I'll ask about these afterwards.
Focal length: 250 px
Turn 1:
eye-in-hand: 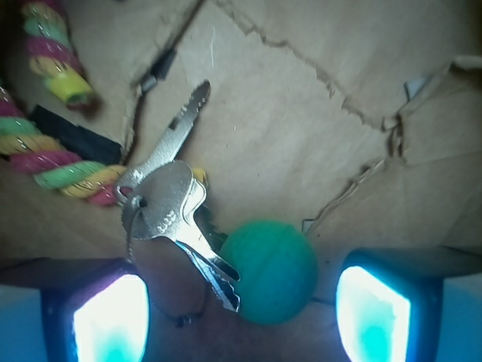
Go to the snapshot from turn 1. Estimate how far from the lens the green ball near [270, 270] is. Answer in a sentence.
The range from the camera to the green ball near [270, 270] is 8.6 cm.
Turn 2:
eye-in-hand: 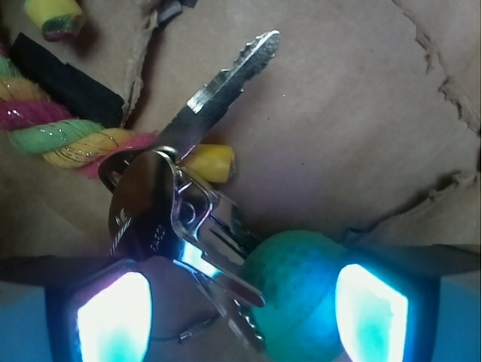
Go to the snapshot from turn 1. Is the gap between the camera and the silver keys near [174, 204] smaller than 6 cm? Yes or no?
no
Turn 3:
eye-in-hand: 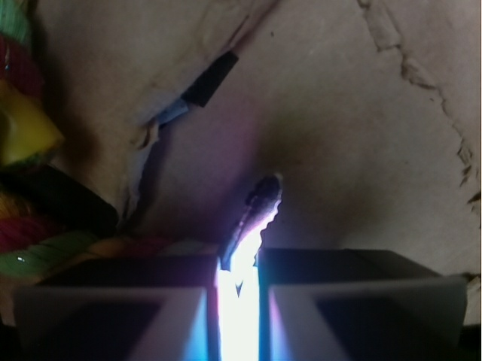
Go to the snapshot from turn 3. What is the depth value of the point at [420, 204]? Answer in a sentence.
Looking through the camera, the point at [420, 204] is about 6.9 cm away.
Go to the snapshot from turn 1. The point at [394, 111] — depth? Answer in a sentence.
The point at [394, 111] lies at roughly 11.4 cm from the camera.
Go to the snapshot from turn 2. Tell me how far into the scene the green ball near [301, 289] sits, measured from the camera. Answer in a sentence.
Along the camera's viewing axis, the green ball near [301, 289] is 6.5 cm out.
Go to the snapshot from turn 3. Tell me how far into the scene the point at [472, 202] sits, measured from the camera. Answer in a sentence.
From the lens, the point at [472, 202] is about 6.7 cm away.
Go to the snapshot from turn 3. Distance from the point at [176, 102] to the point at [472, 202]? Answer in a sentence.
The point at [176, 102] lies at a distance from the point at [472, 202] of about 8.8 cm.
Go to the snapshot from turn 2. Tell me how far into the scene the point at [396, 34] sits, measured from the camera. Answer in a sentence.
The z-distance from the camera to the point at [396, 34] is 7.0 cm.
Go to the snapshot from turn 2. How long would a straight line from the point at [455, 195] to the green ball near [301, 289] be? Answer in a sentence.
Taking depth into account, the point at [455, 195] and the green ball near [301, 289] are 6.7 cm apart.
